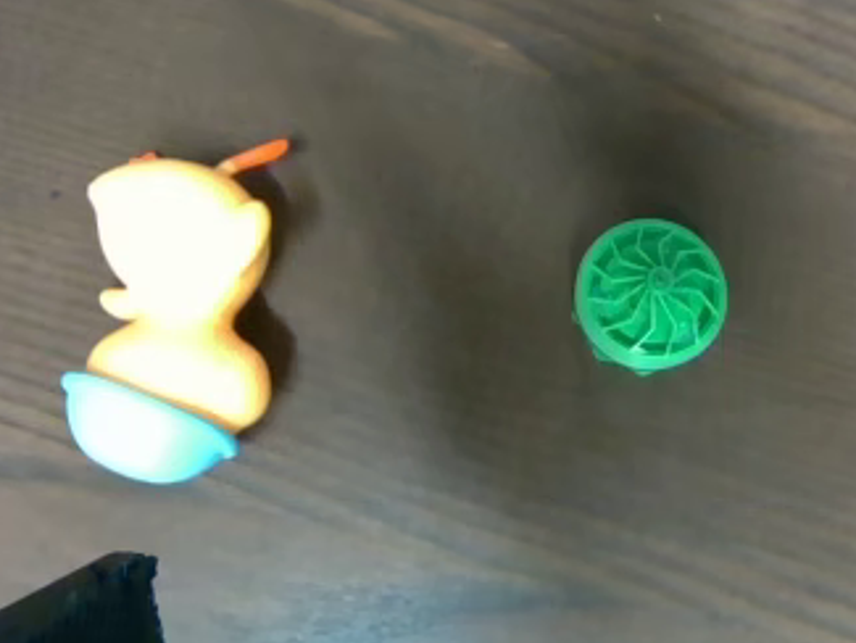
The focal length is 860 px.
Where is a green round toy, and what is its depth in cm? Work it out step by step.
Pixel: (651, 280)
Endpoints: (650, 220), (650, 372)
Apparent size = 372 - 220 = 152 px
Real size ~ 5.2 cm
Depth = focal length * real size / apparent size = 860 * 5.2 / 152 = 29.4 cm
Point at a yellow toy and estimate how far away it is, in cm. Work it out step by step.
Pixel: (167, 393)
Endpoints: (160, 482), (183, 161)
Apparent size = sqrt((183 - 160)**2 + (482 - 161)**2) = 322 px
Real size ~ 10.0 cm
Depth = focal length * real size / apparent size = 860 * 10.0 / 322 = 26.7 cm
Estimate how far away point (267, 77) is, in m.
0.32
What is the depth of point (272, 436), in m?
0.29
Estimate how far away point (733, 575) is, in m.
0.29
